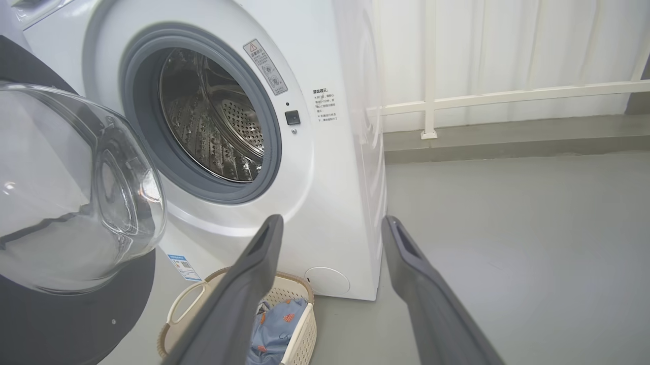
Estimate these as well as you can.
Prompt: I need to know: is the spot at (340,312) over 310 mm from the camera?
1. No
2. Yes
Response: 2

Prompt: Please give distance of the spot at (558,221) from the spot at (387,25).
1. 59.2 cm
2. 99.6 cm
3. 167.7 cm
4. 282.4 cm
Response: 2

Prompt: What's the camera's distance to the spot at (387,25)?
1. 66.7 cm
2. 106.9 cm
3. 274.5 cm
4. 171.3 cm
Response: 2

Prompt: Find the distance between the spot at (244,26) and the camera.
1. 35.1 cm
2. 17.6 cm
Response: 1

